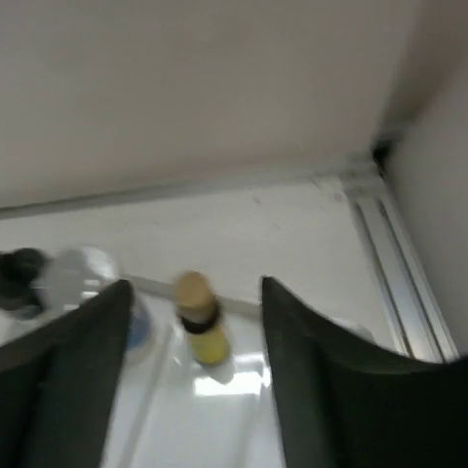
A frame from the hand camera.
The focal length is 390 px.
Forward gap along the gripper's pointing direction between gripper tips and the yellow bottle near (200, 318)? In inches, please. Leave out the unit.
2.1

